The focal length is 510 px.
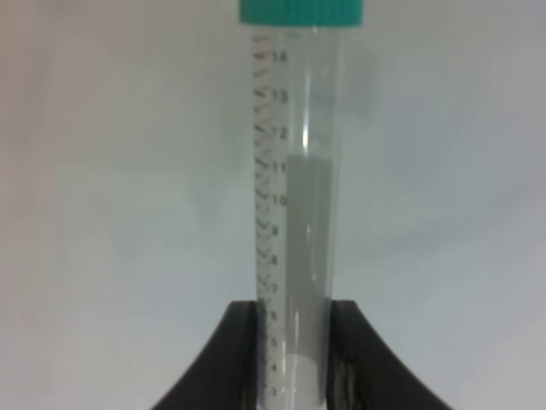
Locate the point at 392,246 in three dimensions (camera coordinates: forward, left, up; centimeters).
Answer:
(22.8, -5.4, -1.7)

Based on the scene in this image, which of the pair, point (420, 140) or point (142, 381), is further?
point (142, 381)

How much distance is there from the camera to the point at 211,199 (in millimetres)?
223

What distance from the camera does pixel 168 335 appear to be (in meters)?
0.240

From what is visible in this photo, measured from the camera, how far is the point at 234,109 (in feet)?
0.698

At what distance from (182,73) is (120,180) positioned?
0.053m

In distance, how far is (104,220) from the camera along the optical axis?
0.226m

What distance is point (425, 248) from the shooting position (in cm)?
22.8

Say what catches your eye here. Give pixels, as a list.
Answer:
- test tube (294,214)

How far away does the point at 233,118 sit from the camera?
0.214 m

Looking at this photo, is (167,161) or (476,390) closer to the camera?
(167,161)

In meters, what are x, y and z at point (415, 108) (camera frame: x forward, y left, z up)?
(0.212, -0.059, 0.041)

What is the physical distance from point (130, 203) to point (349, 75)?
10.7 centimetres

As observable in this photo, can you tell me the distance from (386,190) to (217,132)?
0.076 m

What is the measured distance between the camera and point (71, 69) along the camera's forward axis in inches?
8.22

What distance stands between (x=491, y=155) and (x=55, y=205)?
0.614 feet

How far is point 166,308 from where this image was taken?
0.236 meters
